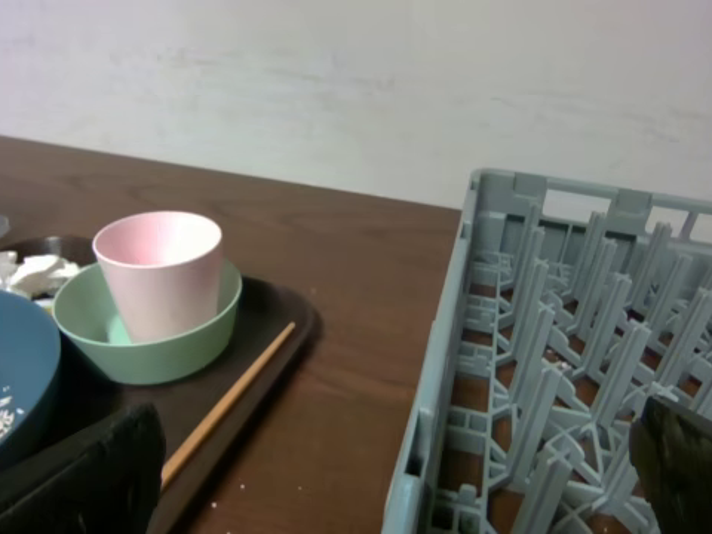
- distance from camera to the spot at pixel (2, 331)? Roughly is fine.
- That's 32 centimeters.
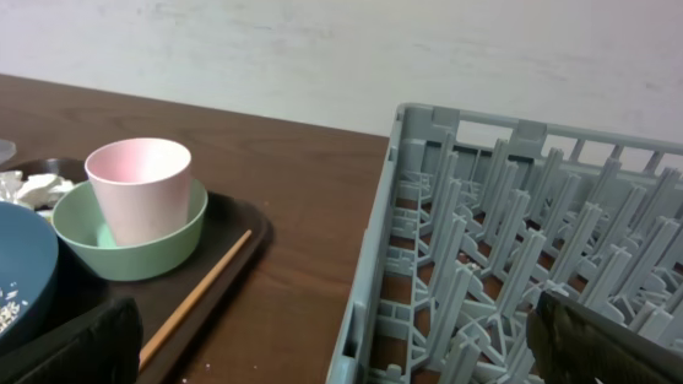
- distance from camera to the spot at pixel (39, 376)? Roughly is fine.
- That's 6 centimeters.
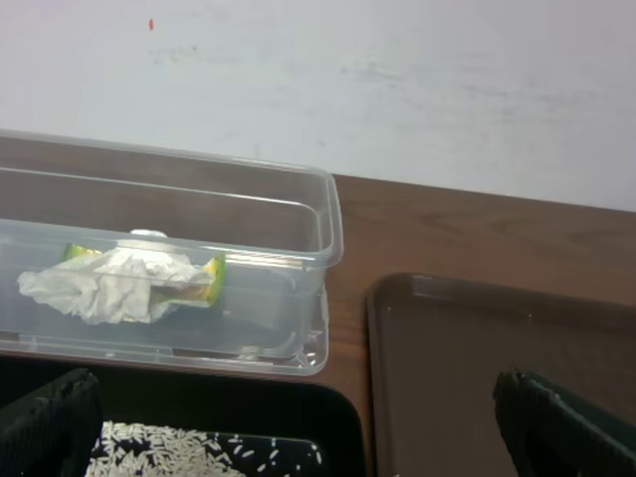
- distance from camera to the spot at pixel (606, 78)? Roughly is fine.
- That's 57 centimeters.
